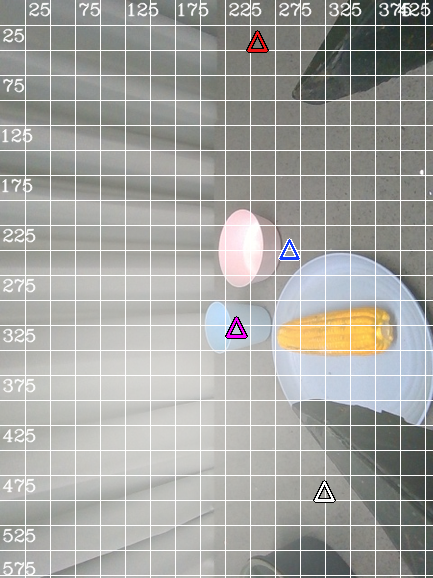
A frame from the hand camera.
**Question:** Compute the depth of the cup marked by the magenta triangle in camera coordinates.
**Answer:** around 51.8 cm

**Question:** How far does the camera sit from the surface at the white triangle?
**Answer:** around 47.0 cm

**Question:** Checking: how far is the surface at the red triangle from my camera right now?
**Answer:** around 58.8 cm

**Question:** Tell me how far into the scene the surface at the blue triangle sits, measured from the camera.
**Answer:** around 52.4 cm

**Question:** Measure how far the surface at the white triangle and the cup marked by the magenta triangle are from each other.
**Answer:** around 24.5 cm

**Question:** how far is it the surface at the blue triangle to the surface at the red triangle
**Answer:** around 36.0 cm

